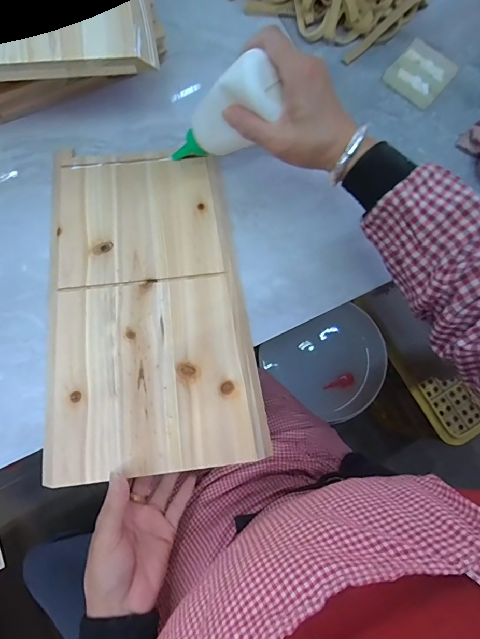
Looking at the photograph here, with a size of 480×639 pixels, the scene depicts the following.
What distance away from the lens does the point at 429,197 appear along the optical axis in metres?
0.312

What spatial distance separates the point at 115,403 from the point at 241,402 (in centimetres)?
13.0

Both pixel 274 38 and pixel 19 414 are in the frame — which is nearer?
pixel 274 38

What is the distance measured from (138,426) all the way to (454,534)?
0.937 feet

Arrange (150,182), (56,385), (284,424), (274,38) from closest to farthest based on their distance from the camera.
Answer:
1. (274,38)
2. (56,385)
3. (150,182)
4. (284,424)

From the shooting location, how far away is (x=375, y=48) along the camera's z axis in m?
0.499

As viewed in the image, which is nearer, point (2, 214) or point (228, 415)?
point (228, 415)

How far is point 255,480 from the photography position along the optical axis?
451mm

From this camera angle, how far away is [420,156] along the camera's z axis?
47.6cm

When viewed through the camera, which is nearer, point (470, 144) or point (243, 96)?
point (243, 96)

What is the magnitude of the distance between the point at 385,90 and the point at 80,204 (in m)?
0.414

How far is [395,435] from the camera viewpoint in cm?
97.1

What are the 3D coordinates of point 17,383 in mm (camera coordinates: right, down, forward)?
(-240, 70, 404)

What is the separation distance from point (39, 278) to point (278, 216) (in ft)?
0.949

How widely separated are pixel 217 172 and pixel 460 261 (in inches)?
11.12

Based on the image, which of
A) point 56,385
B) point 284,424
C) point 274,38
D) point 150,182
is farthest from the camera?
point 284,424

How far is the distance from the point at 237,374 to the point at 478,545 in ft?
0.817

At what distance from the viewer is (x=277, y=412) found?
523 mm

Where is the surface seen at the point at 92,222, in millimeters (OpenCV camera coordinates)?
(-167, -110, 421)

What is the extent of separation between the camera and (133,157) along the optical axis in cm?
43.8

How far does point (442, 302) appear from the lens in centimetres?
33.0

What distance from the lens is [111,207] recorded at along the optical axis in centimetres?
42.7

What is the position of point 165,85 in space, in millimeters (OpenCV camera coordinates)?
(-92, -291, 464)
